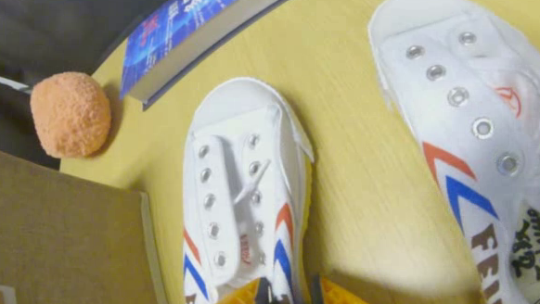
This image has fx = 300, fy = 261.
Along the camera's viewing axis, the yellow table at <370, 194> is 166 mm out.
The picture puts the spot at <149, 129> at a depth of 323 mm.
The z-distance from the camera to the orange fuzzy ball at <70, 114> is 327 mm.
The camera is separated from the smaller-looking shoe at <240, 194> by 165 mm.
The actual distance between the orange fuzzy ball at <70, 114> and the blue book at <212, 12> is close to 227 mm.
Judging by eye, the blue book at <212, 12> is 275 mm from the camera.
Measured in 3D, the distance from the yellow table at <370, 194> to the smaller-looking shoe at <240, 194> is 74 mm.
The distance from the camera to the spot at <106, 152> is 375 mm.
